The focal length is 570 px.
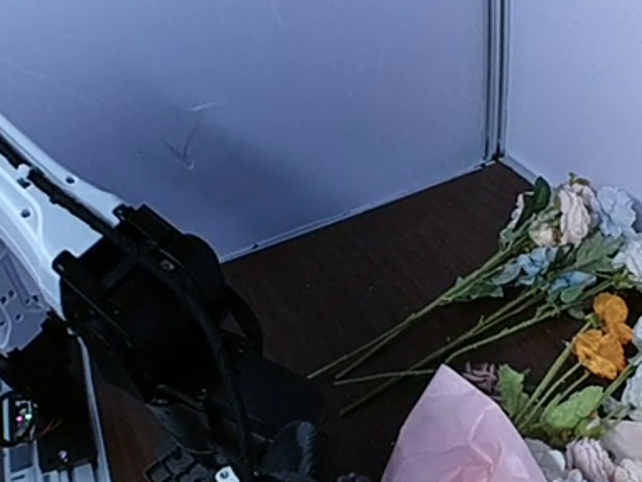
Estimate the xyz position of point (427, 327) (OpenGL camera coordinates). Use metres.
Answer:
(0.126, -0.104, -0.672)

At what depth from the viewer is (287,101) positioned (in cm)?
77.9

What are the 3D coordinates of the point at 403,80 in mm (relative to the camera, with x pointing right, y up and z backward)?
(126, 244, -839)

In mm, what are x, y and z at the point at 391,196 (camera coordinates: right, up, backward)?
(117, 74, -943)

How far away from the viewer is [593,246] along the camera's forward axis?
25.78 inches

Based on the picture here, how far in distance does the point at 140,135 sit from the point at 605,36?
2.061 feet

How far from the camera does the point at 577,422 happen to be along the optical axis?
19.69 inches

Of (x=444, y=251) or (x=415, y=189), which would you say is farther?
(x=415, y=189)

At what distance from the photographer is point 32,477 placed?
547mm

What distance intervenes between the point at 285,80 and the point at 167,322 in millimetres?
543

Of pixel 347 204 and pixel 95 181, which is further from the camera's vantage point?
pixel 347 204

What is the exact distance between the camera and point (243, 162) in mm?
805

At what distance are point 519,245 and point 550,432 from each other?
0.261 m

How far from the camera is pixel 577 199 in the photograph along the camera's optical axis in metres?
0.657

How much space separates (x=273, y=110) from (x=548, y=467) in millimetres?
576

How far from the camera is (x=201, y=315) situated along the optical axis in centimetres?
29.0

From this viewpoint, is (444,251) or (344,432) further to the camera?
(444,251)

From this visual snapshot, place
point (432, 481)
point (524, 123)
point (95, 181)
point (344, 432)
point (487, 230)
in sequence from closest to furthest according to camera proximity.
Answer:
point (432, 481), point (344, 432), point (95, 181), point (487, 230), point (524, 123)

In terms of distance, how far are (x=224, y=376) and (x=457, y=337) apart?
42.1 cm

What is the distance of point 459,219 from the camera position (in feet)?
2.709

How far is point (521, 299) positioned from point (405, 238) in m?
0.201

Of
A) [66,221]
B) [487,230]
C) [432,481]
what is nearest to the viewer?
[66,221]

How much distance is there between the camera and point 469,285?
2.219 feet
